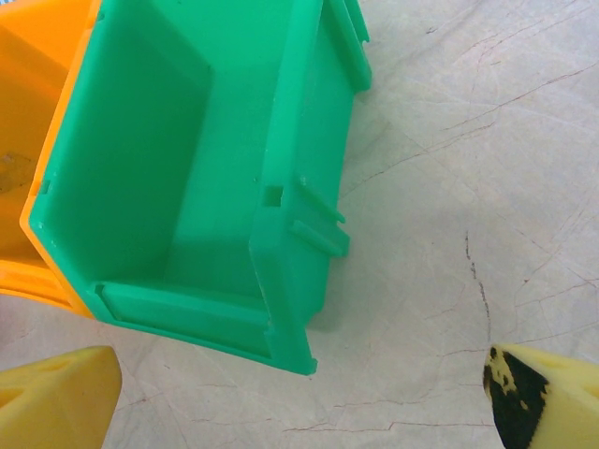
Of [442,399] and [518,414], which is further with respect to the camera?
[442,399]

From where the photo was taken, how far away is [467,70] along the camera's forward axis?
0.579 ft

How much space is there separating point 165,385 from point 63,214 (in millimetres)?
107

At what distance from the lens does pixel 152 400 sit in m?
0.204

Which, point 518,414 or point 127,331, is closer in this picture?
point 518,414

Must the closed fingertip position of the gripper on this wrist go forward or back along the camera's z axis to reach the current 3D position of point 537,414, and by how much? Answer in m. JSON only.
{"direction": "back", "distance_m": 0.019}

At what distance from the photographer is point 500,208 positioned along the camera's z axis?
0.509 ft

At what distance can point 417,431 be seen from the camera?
5.78 inches

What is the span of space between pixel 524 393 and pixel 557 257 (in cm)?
8.7

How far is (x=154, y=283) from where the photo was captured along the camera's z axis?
188 mm

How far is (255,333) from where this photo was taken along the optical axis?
0.143 meters

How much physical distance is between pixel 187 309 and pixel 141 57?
5.27 inches

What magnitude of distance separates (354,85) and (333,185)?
56mm

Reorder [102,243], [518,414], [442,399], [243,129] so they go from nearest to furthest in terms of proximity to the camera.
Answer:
[518,414] → [442,399] → [102,243] → [243,129]

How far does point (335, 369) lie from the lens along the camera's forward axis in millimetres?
166

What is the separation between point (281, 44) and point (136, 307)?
162 millimetres

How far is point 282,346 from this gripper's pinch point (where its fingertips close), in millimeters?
43

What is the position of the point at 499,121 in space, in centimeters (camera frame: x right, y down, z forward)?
(9.2, -4.7, 16.4)

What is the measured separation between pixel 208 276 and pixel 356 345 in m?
0.089

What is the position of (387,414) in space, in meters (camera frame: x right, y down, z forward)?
(0.038, 0.079, 0.153)

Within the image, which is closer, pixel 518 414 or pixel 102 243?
pixel 518 414

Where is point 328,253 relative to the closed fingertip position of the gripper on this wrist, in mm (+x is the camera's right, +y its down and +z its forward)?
(14, -22, 75)

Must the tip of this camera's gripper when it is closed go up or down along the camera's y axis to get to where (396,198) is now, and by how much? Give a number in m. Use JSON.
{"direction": "up", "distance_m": 0.048}

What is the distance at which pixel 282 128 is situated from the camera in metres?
0.115

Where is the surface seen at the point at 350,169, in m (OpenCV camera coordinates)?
(0.028, -0.029, 0.189)

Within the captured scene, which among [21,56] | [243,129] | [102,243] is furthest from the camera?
[21,56]

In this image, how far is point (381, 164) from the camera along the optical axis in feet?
0.599
